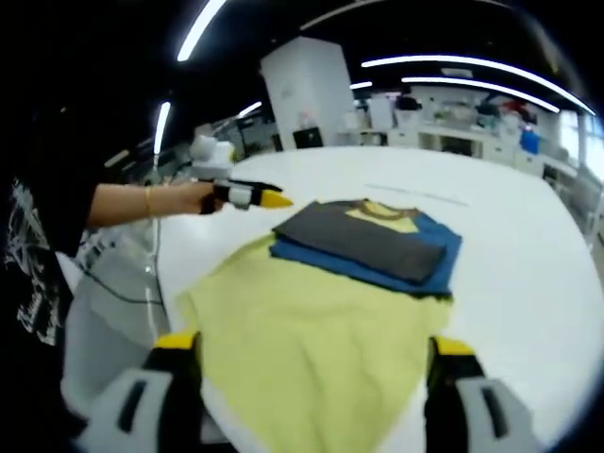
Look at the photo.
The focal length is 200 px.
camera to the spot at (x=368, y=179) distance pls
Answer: The depth of the spot at (x=368, y=179) is 56.1 centimetres.
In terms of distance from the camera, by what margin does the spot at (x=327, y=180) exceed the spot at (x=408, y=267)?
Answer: Subtracting the depth of the spot at (x=408, y=267) from that of the spot at (x=327, y=180) gives 36.8 centimetres.
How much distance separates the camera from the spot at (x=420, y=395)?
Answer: Measured from the camera, the spot at (x=420, y=395) is 11.8 centimetres away.
